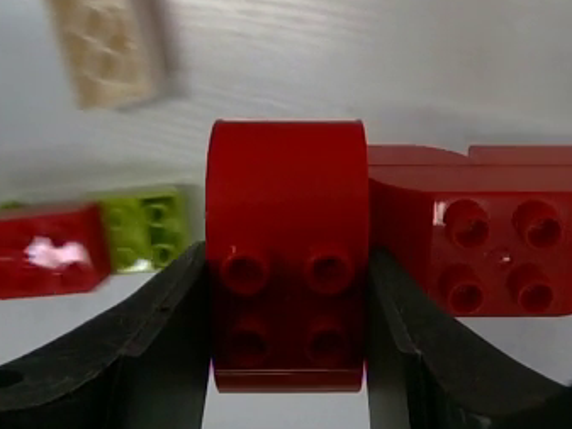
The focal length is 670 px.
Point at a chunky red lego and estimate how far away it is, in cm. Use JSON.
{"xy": [287, 185], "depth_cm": 12.8}
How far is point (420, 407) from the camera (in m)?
0.067
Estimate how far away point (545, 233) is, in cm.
14.8
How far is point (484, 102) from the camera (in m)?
0.249
